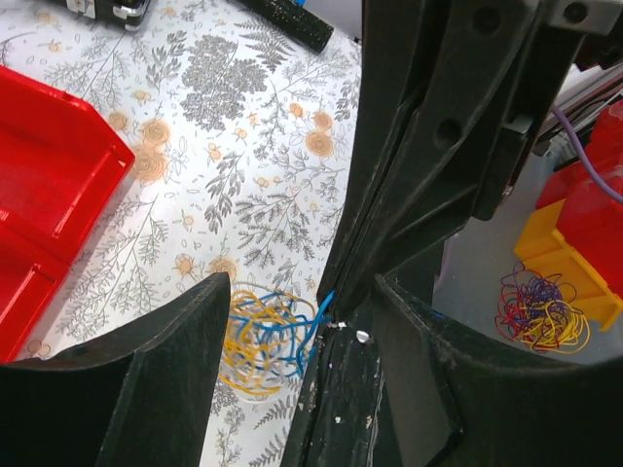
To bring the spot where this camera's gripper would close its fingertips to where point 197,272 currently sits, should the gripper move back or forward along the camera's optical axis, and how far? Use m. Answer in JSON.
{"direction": "forward", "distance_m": 0.229}

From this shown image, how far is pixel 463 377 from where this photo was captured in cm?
6.4

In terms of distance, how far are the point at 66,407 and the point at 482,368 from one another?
6.1 cm

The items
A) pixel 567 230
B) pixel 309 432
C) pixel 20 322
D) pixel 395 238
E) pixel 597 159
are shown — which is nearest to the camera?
pixel 395 238

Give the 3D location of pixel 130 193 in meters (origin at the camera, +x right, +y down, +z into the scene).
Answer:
(-0.174, -0.044, 0.381)

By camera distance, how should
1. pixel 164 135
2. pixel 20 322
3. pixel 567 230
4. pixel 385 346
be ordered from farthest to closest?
pixel 567 230
pixel 164 135
pixel 20 322
pixel 385 346

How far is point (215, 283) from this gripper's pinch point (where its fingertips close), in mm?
35

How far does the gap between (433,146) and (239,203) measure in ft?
1.046

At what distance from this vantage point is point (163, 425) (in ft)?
0.261

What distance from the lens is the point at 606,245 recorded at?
477 millimetres

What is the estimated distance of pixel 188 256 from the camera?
38.1cm

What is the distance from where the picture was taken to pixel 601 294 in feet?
1.705

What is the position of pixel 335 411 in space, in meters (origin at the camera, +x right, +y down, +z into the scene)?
(0.032, 0.176, 0.385)

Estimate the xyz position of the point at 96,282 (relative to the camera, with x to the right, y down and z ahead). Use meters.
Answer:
(-0.185, 0.041, 0.340)

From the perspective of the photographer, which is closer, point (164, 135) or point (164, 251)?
point (164, 251)

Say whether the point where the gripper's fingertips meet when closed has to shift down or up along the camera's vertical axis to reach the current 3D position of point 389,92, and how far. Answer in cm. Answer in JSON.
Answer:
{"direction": "up", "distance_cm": 6.8}

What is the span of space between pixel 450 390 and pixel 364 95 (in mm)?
104

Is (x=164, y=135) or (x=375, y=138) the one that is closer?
(x=375, y=138)

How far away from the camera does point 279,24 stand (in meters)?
0.544

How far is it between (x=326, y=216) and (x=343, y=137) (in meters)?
0.130

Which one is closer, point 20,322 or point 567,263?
point 20,322

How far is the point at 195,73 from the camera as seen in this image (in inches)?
18.39

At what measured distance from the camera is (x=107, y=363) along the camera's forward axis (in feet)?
0.201

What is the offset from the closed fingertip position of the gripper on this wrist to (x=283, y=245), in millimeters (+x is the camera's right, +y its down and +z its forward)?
(-21, -8, 278)

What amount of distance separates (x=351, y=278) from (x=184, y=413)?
75mm

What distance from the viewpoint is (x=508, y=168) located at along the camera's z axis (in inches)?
5.94

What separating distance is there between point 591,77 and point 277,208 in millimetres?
556
